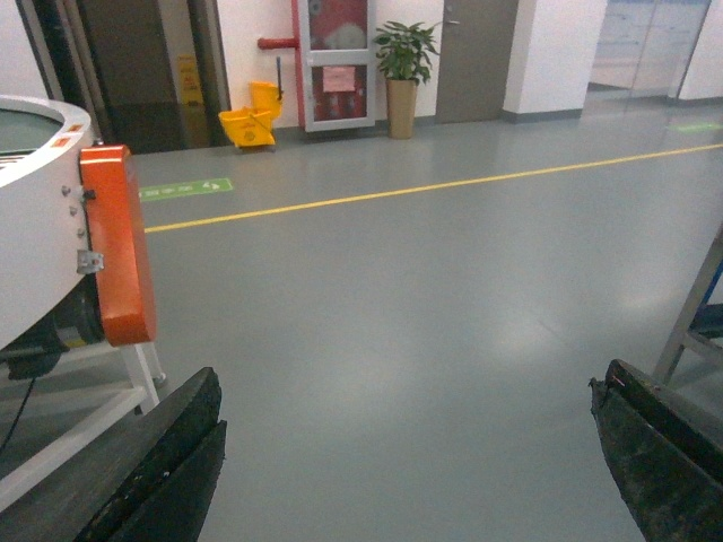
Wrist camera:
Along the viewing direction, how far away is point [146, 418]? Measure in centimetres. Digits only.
8.2
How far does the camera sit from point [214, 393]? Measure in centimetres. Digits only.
9.6
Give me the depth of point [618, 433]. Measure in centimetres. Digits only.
9.6
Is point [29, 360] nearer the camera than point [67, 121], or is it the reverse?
point [29, 360]
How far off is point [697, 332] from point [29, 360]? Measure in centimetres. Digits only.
174.2
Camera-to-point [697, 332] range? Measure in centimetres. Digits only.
135.3
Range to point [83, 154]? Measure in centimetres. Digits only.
94.4
